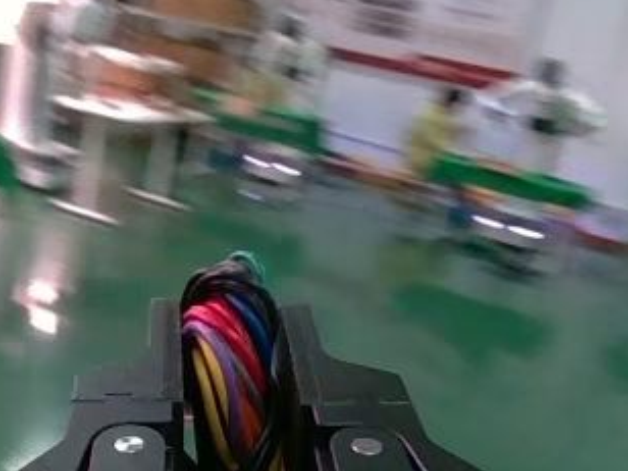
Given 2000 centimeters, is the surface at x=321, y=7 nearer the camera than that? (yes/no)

yes

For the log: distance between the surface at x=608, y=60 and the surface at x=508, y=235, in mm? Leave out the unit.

1284

